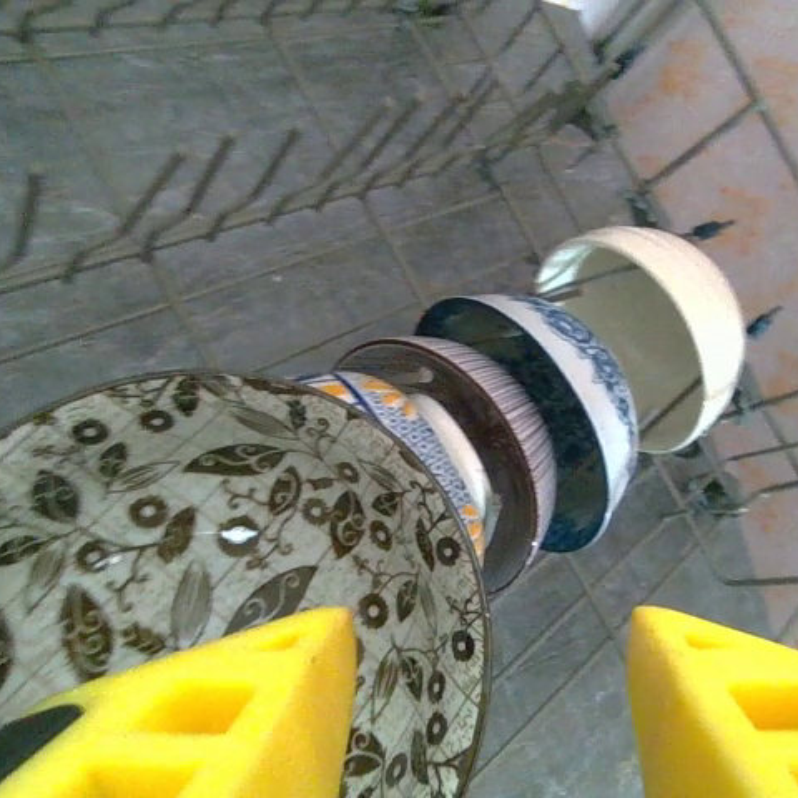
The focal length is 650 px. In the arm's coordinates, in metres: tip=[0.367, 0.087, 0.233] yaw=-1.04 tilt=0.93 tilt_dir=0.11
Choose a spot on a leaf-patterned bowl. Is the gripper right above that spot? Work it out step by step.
Leaf-patterned bowl: at (162, 514)
Where the gripper would land: (243, 641)
Offset right in the image ≈ -0.043 m
Offset up in the image ≈ 0.030 m
Image right, in the arm's axes = (cos(yaw), sin(yaw)) = (cos(-1.04), sin(-1.04)) = (0.506, -0.862)
Image up, in the arm's axes = (-sin(yaw), cos(yaw)) = (0.862, 0.506)
Move = offset right · image right + offset up · image up = -0.043 · (0.506, -0.862) + 0.030 · (0.862, 0.506) = (0.004, 0.052) m
Target = tip + move = (0.367, 0.087) + (0.004, 0.052) = (0.371, 0.139) m
Length of the move = √(0.004² + 0.052²) = 0.052 m
Lined up (within 0.02 m)? 0.052 ≥ 0.02, so no
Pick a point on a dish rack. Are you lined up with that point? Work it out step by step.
Dish rack: at (494, 87)
Where the gripper would land: (243, 641)
Offset right in the image ≈ 0.119 m
Offset up in the image ≈ 0.361 m
Image right, in the arm's axes = (cos(yaw), sin(yaw)) = (cos(-1.04), sin(-1.04)) = (0.506, -0.862)
Image up, in the arm's axes = (-sin(yaw), cos(yaw)) = (0.862, 0.506)
Move = offset right · image right + offset up · image up = 0.119 · (0.506, -0.862) + 0.361 · (0.862, 0.506) = (0.371, 0.080) m
Target = tip + move = (0.367, 0.087) + (0.371, 0.080) = (0.738, 0.167) m
Length of the move = √(0.371² + 0.080²) = 0.380 m
Lined up (within 0.02 m)? 0.380 ≥ 0.02, so no
